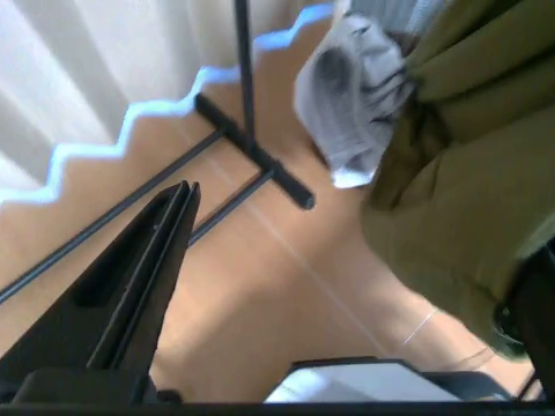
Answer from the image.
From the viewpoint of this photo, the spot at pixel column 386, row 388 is forty-eight centimetres away.
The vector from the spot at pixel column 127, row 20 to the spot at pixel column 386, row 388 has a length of seventy-six centimetres.
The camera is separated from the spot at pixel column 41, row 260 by eighty centimetres.
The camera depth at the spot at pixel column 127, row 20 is seventy-two centimetres.
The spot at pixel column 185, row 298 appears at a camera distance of seventy-eight centimetres.
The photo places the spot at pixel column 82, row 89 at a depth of seventy-five centimetres.
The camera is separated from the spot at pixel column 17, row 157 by seventy-seven centimetres.
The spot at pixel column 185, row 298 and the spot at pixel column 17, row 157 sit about forty-three centimetres from each other.
